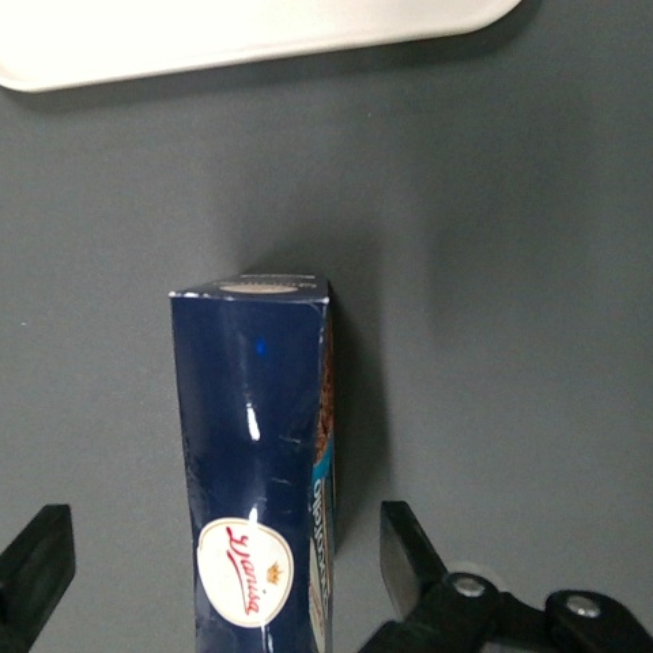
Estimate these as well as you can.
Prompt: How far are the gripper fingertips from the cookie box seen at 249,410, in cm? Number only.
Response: 4.2

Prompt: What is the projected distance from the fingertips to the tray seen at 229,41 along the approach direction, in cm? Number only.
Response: 9.2

